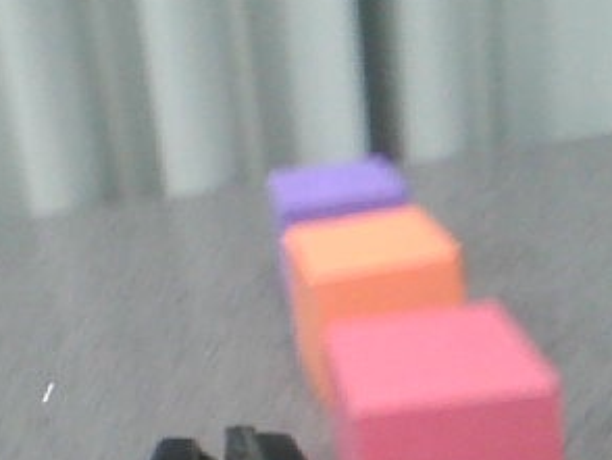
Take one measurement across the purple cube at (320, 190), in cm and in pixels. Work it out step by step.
Real size ≈ 6.4 cm
Endpoints: (271, 201), (398, 174)
Size in the image = sqrt((398 - 271)^2 + (201 - 174)^2) = 130 px
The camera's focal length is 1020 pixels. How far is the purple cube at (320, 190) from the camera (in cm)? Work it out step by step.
Distance = focal length * real size / size in the image = 1020 * 6.4 / 130 = 50.2 cm
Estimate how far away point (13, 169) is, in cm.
71.9
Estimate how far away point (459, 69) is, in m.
0.706
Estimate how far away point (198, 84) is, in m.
0.691
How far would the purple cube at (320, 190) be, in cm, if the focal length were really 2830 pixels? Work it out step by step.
Distance = focal length * real size / size in the image = 2830 * 6.4 / 130 = 139.3 cm
